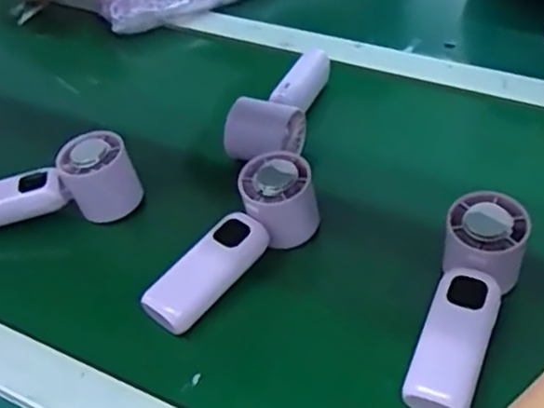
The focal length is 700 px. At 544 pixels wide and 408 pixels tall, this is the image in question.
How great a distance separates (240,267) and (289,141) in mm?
148

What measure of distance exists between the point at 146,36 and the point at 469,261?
0.526m

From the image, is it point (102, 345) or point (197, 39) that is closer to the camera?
point (102, 345)

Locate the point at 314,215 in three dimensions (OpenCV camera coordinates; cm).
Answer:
(3.2, 0.9, 53.3)

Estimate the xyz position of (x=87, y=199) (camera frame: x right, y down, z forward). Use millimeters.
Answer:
(-147, -3, 559)

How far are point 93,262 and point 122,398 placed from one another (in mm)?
225

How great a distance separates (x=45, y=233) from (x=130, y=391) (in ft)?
0.711

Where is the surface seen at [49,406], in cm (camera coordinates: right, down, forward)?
(-14.2, 12.9, 44.9)

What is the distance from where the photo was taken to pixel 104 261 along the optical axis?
0.651m

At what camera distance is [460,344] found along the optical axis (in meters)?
0.434

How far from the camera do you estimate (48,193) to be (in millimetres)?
562

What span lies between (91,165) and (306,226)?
0.575ft

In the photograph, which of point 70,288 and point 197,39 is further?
point 197,39

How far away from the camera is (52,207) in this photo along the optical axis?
1.850ft

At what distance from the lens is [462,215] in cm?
47.3

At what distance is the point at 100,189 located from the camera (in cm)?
55.3

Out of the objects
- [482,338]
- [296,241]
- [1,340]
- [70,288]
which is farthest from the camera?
[70,288]

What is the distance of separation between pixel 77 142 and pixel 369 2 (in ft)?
1.703

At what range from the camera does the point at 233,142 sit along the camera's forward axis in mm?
599

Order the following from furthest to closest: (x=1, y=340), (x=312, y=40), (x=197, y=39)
(x=197, y=39) → (x=312, y=40) → (x=1, y=340)

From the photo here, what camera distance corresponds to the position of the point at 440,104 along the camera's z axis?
79.4 cm

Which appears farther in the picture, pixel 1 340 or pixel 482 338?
pixel 1 340

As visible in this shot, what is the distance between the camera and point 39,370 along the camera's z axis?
0.462m
